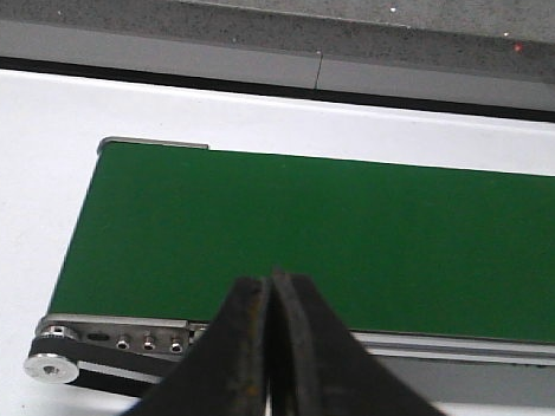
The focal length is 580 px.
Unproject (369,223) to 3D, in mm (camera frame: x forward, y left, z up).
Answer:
(395, -62, -11)

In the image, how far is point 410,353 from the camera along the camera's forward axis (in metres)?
0.343

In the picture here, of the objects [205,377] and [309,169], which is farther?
[309,169]

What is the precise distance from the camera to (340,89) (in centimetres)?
60.9

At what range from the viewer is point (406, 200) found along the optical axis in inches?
16.38

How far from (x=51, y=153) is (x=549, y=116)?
51.3cm

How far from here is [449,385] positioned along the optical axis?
39.3cm

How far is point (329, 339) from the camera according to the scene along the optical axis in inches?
3.61

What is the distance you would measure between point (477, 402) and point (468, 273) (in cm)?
8.6

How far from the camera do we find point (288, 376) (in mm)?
99

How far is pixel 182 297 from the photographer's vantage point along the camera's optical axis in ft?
1.098

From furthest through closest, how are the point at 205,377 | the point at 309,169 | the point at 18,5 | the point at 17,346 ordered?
the point at 18,5 → the point at 309,169 → the point at 17,346 → the point at 205,377

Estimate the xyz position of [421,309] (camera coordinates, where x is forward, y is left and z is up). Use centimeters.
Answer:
(35.0, -8.5, -6.0)

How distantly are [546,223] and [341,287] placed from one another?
166 millimetres

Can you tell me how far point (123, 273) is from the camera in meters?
0.340

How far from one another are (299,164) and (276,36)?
0.623 feet

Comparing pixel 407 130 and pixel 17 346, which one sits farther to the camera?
pixel 407 130

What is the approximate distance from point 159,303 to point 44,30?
36.4cm

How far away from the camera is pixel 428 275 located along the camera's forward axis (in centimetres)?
36.9

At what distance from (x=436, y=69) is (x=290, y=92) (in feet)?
0.491

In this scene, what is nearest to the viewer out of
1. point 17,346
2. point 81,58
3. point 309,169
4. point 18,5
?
point 17,346

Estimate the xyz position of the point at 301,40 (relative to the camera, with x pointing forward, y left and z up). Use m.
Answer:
(0.563, -0.023, 0.164)

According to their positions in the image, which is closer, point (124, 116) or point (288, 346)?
point (288, 346)
